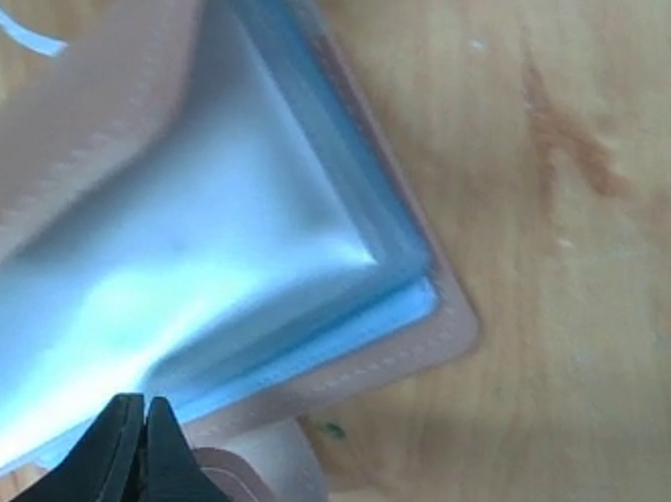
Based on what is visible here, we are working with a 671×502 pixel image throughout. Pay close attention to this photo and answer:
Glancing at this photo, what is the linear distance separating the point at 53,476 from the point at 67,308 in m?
0.068

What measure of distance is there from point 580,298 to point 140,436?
2.87 inches

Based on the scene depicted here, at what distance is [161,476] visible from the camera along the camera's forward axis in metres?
0.101

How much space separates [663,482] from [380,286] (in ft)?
0.179

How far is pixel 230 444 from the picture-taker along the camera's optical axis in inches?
6.68

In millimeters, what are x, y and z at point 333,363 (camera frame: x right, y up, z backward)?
(-1, -21, -161)

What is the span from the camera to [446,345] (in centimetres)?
15.5

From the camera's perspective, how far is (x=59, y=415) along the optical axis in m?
0.169

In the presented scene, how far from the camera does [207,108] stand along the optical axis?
150mm

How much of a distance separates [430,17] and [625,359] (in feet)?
0.203

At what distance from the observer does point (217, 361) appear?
0.158 metres

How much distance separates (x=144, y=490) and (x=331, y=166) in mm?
68

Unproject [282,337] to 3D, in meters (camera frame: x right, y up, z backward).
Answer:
(-0.010, -0.015, -0.156)

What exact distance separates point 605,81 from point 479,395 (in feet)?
0.180

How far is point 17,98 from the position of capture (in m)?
0.159

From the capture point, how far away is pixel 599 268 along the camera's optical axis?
144mm

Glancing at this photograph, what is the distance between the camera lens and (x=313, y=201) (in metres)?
0.146

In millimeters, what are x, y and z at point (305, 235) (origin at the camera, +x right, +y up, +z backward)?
(-6, 2, -147)
